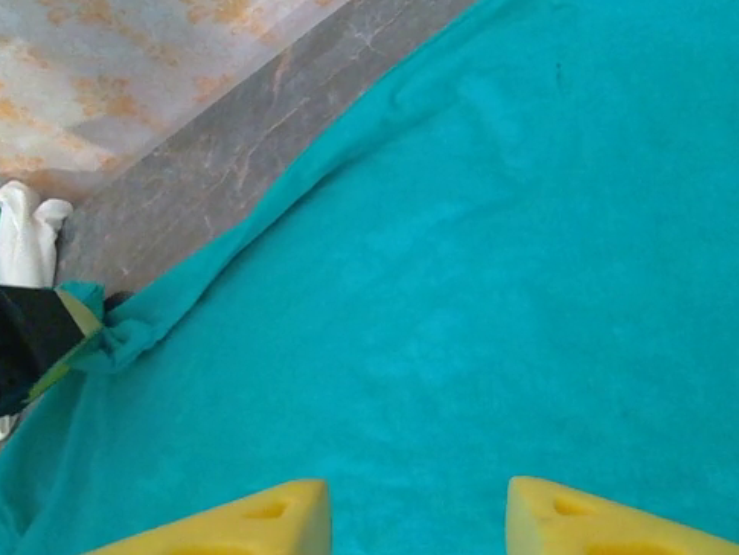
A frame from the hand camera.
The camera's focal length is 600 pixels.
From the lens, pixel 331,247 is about 316 mm away.
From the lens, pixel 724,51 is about 208 mm away.
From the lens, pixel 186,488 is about 336 mm away.
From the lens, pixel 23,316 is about 338 mm away.
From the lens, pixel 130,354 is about 395 mm away.
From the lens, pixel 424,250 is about 274 mm away.
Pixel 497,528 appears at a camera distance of 212 mm.
